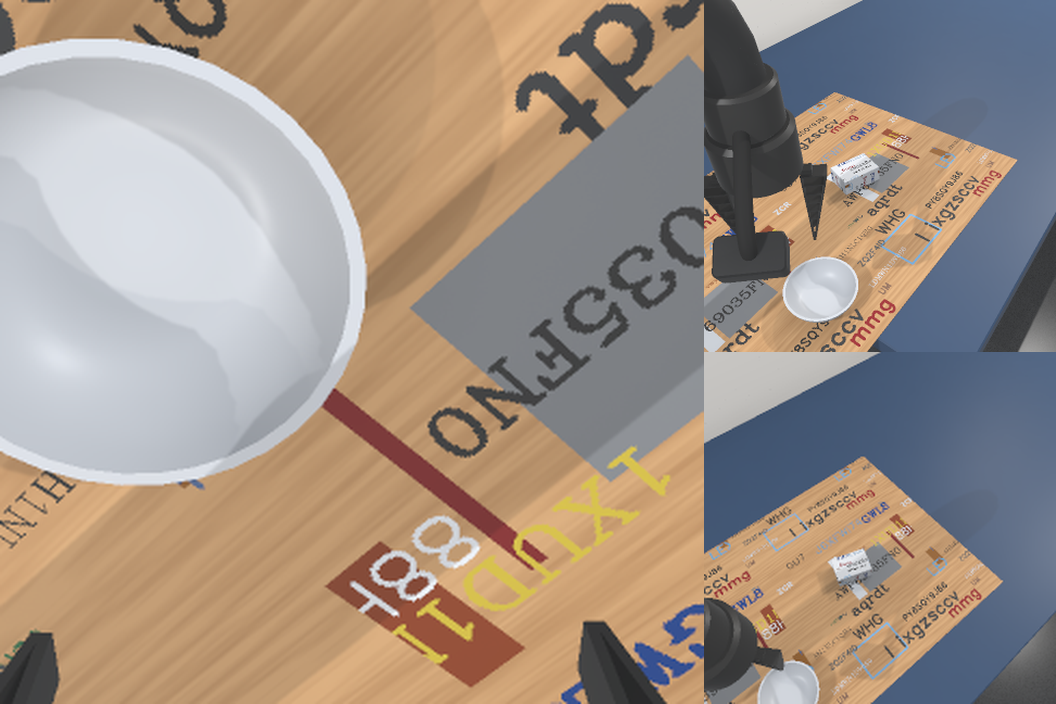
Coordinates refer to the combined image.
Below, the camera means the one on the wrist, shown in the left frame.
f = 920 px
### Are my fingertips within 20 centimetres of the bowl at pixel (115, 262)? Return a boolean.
true

